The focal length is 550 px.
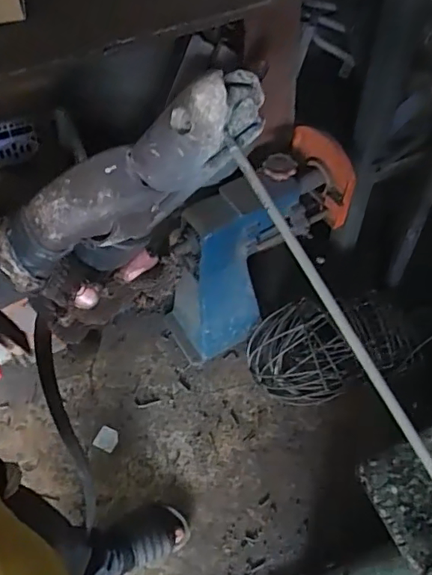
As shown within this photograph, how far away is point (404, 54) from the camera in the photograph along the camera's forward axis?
1.076 metres

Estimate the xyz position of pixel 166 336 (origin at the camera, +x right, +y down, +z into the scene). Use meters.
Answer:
(-0.125, 0.125, 1.382)

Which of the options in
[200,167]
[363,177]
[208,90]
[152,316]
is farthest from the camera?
[152,316]

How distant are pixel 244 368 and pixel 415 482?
100.7cm

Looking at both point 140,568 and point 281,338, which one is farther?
point 281,338

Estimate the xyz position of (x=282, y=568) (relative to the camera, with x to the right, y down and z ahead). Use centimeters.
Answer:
(13.5, 56.9, 110.3)

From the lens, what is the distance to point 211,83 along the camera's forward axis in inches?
7.48

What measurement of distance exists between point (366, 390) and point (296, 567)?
39.3cm

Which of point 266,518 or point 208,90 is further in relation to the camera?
point 266,518

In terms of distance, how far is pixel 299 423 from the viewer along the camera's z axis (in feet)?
4.142

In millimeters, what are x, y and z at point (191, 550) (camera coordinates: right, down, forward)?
(-51, 545, 1131)

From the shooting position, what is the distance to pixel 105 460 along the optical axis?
4.057ft

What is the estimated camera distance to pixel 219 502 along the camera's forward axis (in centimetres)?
117.5

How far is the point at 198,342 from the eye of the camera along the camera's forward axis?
4.387 feet

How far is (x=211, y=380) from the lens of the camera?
1.334m

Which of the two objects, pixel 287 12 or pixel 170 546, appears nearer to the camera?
pixel 287 12

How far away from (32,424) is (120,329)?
0.304 m

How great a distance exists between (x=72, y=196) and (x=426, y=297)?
139.3 cm

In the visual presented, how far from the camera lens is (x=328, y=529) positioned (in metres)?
1.133

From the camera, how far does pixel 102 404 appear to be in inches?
51.55

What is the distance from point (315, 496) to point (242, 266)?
52.2cm

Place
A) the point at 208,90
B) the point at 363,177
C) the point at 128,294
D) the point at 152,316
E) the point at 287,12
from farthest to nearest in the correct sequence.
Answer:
the point at 152,316
the point at 363,177
the point at 287,12
the point at 128,294
the point at 208,90

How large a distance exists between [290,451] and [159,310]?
18.80 inches
